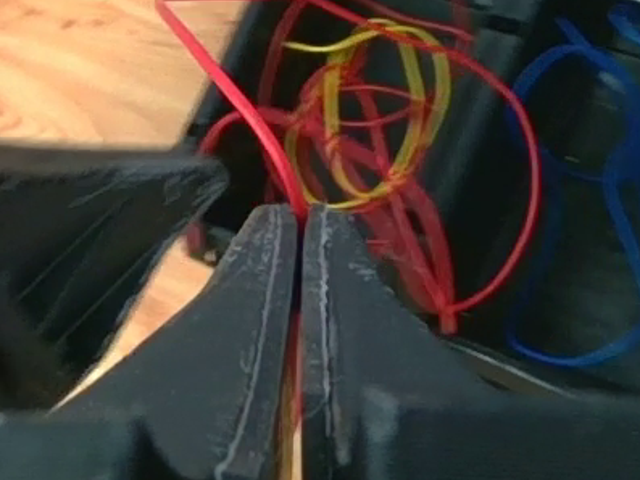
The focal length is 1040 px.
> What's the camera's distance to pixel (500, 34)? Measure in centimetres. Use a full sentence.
The estimated depth of pixel (500, 34) from the camera is 42.3 centimetres.
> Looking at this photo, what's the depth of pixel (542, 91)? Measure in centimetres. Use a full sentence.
Pixel (542, 91) sits 45.4 centimetres from the camera.
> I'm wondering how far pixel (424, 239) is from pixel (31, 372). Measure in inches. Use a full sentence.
As the crow flies, pixel (31, 372) to pixel (424, 239) is 7.9 inches.
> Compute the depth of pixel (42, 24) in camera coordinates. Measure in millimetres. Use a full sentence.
In camera coordinates, pixel (42, 24) has a depth of 619 millimetres.
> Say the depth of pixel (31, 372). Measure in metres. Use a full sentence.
Pixel (31, 372) lies at roughly 0.263 metres from the camera.
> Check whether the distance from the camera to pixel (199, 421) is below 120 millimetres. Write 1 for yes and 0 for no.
1
